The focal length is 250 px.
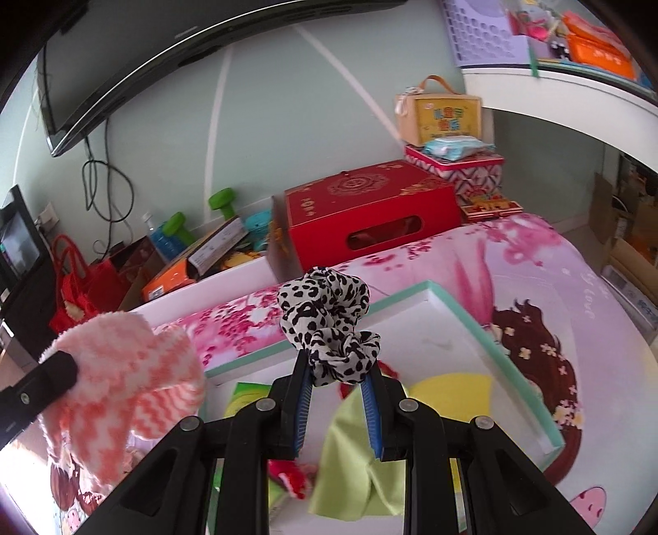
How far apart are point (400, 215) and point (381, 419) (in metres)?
0.430

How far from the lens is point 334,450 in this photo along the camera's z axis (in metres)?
0.179

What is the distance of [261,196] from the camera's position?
633 millimetres

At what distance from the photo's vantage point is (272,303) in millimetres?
362

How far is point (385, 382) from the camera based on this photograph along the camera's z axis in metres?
0.096

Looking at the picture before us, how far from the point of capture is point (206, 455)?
0.060 metres

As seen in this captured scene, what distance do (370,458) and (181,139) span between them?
742 millimetres

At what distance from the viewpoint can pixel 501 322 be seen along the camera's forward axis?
23.6cm

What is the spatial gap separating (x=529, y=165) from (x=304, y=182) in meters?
0.854

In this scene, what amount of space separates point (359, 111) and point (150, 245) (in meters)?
0.711

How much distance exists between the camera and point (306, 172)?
615 mm

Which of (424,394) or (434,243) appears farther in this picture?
(434,243)

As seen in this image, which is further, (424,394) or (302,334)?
(424,394)

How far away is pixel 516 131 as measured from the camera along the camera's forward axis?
585 millimetres

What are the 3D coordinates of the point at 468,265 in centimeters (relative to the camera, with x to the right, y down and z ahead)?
(18.5, -3.5, 31.1)

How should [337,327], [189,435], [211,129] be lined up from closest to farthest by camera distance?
1. [189,435]
2. [337,327]
3. [211,129]

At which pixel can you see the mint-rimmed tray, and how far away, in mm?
(495, 368), 197 mm

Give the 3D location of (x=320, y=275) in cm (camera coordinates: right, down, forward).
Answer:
(-0.8, -0.9, 15.3)

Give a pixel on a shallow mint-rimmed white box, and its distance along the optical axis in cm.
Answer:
(485,341), 20.7 cm

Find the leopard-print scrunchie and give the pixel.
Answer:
(329, 324)
